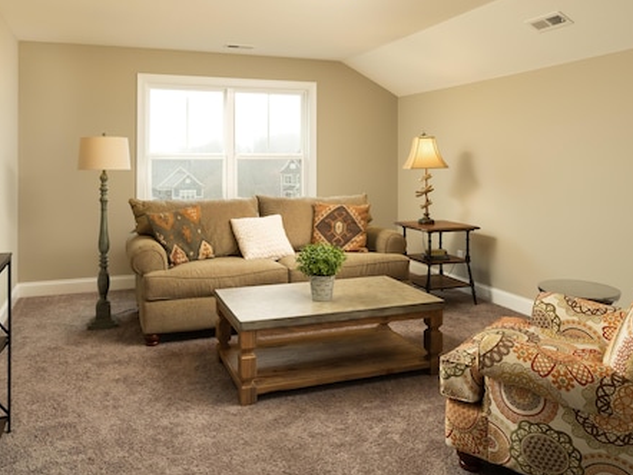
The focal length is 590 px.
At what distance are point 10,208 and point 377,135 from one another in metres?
3.73

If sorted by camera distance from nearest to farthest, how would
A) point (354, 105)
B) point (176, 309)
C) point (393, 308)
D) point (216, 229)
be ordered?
point (393, 308), point (176, 309), point (216, 229), point (354, 105)

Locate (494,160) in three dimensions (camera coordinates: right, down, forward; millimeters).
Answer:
(1518, -650, 5135)

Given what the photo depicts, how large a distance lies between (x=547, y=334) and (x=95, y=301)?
3919mm

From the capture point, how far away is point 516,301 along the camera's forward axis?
16.2 feet

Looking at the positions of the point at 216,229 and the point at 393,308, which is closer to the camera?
the point at 393,308

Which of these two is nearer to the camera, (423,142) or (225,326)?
(225,326)

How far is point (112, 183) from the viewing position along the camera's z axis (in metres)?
5.47

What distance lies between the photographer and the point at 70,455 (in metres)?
2.41

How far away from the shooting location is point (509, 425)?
7.09 ft

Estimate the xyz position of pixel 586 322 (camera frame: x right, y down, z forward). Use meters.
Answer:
(1.17, 0.37, 2.60)

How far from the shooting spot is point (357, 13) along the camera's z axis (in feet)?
14.4

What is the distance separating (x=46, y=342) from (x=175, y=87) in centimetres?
288

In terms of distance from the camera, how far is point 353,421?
9.28 ft

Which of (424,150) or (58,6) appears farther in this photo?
(424,150)

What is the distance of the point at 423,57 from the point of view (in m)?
5.37

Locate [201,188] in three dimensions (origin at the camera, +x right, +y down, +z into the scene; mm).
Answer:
(-1167, -497, 5907)

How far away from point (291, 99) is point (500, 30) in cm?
245

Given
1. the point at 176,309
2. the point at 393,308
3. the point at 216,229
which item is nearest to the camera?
the point at 393,308

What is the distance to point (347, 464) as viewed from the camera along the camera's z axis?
2.41 meters

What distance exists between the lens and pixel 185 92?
5809 mm

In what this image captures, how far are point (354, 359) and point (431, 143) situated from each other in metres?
2.45

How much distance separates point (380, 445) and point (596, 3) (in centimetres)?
286
